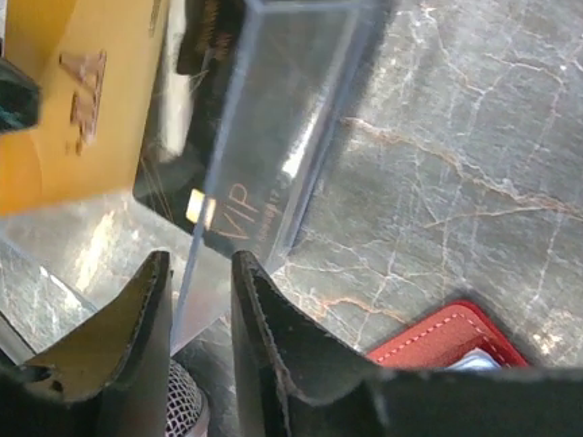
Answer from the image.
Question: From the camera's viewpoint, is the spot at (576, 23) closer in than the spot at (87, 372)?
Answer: No

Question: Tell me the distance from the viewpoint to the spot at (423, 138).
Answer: Its depth is about 6.3 inches.

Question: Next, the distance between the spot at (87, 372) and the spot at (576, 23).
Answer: Somewhere around 5.0 inches.

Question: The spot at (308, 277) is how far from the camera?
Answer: Close to 7.5 inches.

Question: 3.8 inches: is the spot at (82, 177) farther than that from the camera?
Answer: Yes

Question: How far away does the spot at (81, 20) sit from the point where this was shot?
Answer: Roughly 6.2 inches.

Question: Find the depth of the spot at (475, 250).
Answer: Estimated at 6.4 inches.

